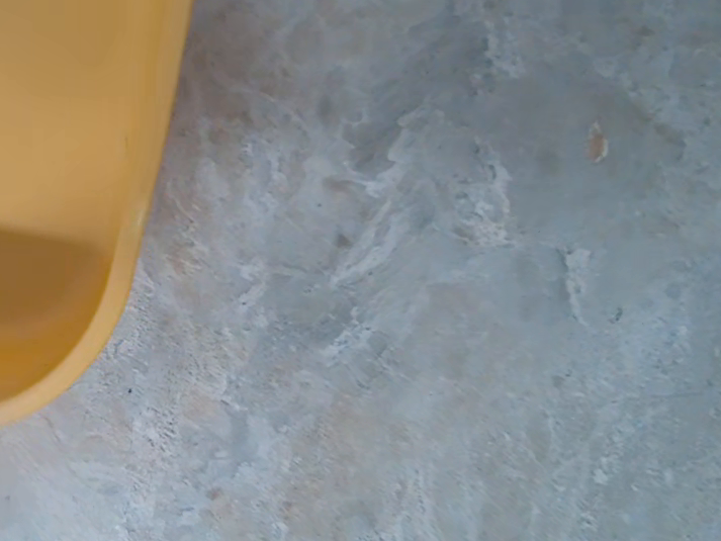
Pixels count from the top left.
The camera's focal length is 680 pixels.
The camera is separated from the spot at [621, 142] by 0.264 metres.
The straight-line distance between the spot at [128, 418] and the spot at [394, 509] is 0.100 metres.
The spot at [684, 23] lies at roughly 0.267 metres from the camera.
The segment joining the spot at [621, 142] and the spot at [431, 127] has a length of 0.063 metres.
The spot at [120, 124] appears at a camera distance of 0.218 metres.
The camera is separated from the spot at [128, 418] by 0.227 metres.
As far as I can tell, the spot at [394, 509] is 0.254 metres from the camera.
The estimated distance from the spot at [684, 23] to the spot at [120, 124] is 0.187 metres.
